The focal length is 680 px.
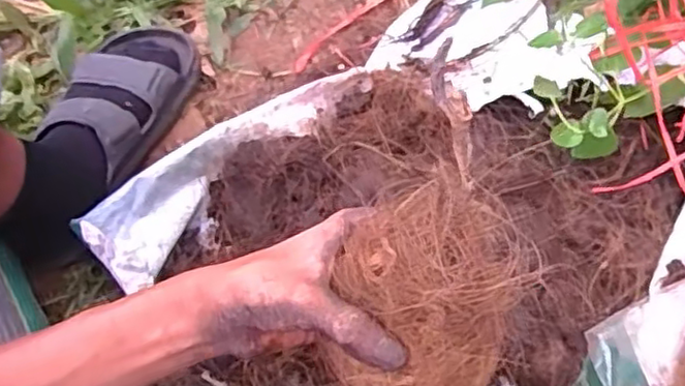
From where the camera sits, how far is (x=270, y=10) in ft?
2.414

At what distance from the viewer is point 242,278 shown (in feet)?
1.146

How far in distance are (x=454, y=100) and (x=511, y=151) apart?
0.357m

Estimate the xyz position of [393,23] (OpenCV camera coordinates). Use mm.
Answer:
(54, -180, 710)

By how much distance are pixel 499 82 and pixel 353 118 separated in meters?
0.151

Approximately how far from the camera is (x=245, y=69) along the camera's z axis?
2.333ft

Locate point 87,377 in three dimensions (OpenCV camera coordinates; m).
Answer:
(-0.133, 0.095, 0.358)

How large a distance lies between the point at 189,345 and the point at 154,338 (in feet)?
0.062

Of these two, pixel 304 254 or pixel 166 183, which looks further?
pixel 166 183

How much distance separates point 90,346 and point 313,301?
0.413 ft

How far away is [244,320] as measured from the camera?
351mm

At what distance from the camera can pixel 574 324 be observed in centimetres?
59.7

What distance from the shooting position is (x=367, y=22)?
73.1 cm

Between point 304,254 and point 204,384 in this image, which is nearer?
point 304,254

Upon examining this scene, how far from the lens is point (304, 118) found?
0.671 meters

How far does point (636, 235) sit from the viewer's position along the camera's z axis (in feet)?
2.112

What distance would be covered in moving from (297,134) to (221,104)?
0.095 metres

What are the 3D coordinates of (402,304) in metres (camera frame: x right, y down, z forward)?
(0.026, 0.049, 0.301)

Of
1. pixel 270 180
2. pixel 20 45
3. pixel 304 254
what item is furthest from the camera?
pixel 20 45

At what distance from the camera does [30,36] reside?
0.700m

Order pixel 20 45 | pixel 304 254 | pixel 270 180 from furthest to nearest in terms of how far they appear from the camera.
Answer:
pixel 20 45 → pixel 270 180 → pixel 304 254

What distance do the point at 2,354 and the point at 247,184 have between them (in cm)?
30.4
